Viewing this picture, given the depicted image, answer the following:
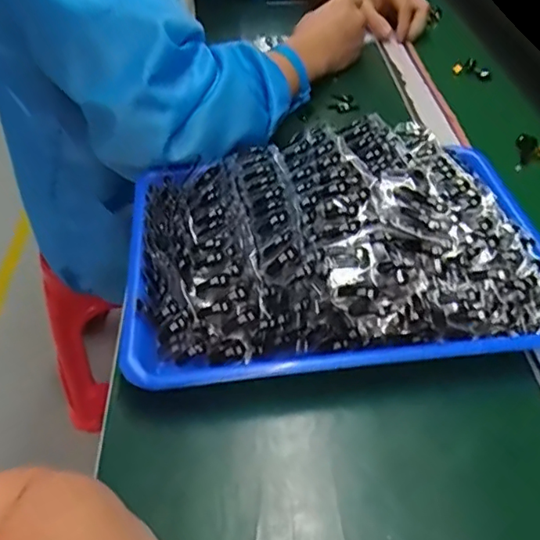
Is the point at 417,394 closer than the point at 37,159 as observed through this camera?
Yes

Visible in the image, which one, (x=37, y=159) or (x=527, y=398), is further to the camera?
(x=37, y=159)

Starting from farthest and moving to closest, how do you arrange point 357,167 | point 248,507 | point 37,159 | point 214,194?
point 37,159 → point 214,194 → point 357,167 → point 248,507

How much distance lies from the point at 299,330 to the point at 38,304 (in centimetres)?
132.1

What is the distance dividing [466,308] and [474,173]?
156 mm

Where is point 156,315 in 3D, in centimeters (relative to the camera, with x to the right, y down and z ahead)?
(-8.4, 3.3, 41.2)

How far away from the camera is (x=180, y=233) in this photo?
45.4cm

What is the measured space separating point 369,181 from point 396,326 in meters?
0.108

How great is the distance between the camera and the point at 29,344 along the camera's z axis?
1.548 meters

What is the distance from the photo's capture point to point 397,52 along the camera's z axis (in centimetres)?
77.0

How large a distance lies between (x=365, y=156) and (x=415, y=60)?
367 mm

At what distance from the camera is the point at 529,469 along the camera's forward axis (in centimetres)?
34.9

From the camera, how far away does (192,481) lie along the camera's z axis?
343 mm

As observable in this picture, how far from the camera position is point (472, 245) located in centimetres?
38.5

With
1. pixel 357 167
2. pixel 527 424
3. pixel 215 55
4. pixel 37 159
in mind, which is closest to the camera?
pixel 527 424

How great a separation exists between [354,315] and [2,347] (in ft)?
4.845

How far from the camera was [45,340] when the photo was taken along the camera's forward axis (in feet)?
5.002

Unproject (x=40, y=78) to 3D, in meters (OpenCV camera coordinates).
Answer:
(-0.266, -0.222, 0.645)

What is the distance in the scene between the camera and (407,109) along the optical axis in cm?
66.3

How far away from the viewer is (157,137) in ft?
1.653

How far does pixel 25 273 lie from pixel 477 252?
138.8 cm

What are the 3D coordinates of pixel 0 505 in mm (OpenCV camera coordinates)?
(-105, 92, 217)

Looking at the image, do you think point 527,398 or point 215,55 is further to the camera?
point 215,55
